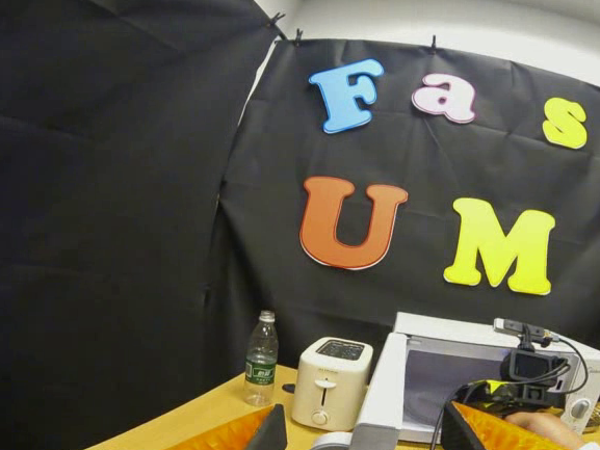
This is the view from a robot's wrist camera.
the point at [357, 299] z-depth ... 87 cm
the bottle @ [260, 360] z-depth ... 55 cm
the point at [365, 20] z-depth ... 116 cm
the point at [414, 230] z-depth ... 90 cm
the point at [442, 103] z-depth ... 98 cm
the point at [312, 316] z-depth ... 88 cm
